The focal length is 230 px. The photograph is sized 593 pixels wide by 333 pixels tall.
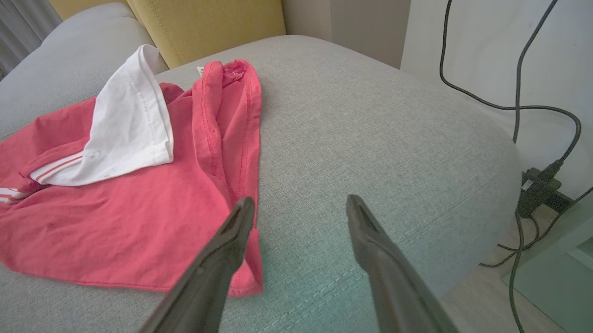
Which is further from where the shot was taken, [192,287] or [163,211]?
[163,211]

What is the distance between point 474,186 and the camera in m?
0.203

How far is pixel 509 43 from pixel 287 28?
0.495 meters

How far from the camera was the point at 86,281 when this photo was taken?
0.158 meters

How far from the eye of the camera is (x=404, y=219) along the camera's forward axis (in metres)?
0.180

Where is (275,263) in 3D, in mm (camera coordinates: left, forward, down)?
(15, 162, 56)

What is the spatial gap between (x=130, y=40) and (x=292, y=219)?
90.4 cm

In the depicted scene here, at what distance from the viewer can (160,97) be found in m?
0.218

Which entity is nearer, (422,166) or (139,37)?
(422,166)

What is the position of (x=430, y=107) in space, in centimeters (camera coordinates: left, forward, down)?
(-14.9, 25.2, -8.6)

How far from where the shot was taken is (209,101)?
0.248 metres

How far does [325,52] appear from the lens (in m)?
0.365

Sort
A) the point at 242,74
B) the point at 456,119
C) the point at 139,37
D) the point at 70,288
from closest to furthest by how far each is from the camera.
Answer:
the point at 70,288 < the point at 456,119 < the point at 242,74 < the point at 139,37

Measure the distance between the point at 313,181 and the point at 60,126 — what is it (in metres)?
0.297

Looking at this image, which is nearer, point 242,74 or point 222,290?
point 222,290

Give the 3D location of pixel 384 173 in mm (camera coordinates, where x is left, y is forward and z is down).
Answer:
(-78, 201, -10)

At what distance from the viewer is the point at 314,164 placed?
21.0cm

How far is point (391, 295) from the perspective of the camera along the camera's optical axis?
0.066 metres

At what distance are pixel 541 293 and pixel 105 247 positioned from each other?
2.327 feet

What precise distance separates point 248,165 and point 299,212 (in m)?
0.068

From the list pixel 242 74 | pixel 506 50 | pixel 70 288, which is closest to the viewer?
pixel 70 288

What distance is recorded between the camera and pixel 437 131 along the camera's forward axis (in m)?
0.230

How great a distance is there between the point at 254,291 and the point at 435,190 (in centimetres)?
16.7
